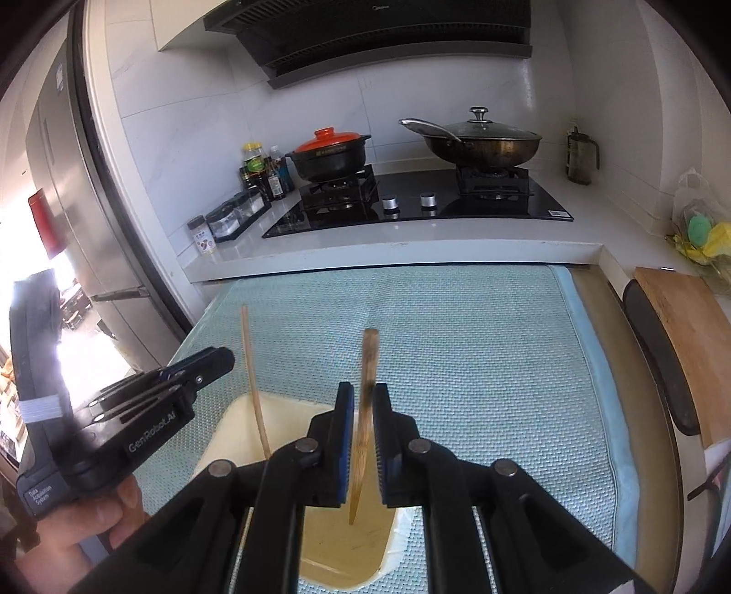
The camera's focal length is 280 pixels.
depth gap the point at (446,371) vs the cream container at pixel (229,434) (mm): 140
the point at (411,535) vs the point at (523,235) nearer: point at (411,535)
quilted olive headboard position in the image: quilted olive headboard not visible
